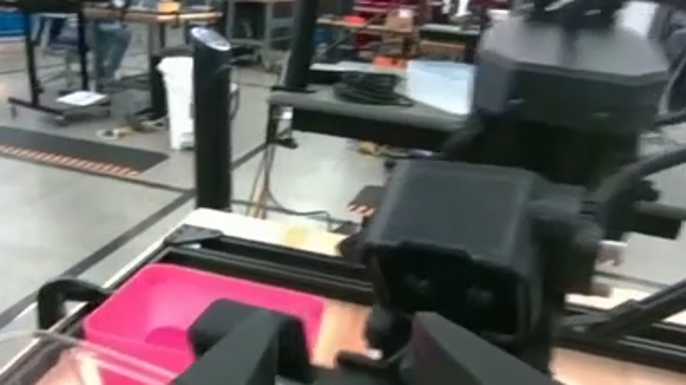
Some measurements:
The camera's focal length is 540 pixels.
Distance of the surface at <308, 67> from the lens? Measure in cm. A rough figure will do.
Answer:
102 centimetres.
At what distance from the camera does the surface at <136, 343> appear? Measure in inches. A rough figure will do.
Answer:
16 inches.
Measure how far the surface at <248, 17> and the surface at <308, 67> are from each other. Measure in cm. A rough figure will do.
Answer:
502 centimetres.
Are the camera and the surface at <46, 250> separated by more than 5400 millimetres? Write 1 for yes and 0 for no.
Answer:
0
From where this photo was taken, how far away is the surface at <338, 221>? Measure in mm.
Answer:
2833 millimetres.
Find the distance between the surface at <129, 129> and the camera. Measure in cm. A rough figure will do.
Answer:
395 centimetres.
